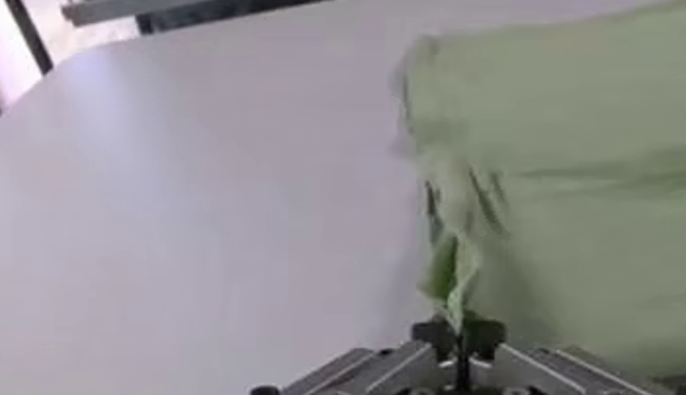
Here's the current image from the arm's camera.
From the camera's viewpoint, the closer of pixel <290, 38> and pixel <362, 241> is pixel <362, 241>.
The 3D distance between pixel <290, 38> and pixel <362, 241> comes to 0.302 metres.
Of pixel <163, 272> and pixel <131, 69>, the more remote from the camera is pixel <131, 69>.
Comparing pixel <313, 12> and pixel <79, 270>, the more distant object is pixel <313, 12>.
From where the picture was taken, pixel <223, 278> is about 0.322 metres away.
